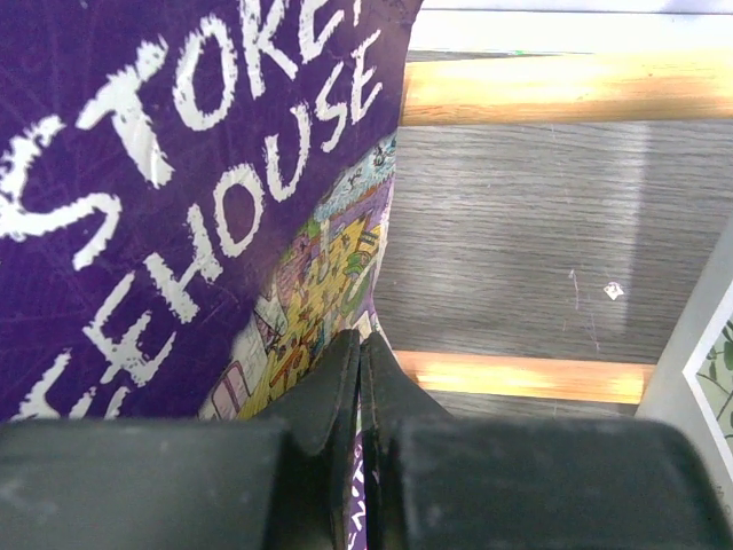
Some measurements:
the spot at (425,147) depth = 24.0 centimetres
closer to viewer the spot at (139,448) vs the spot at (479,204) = The spot at (139,448)
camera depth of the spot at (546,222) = 22.9 centimetres
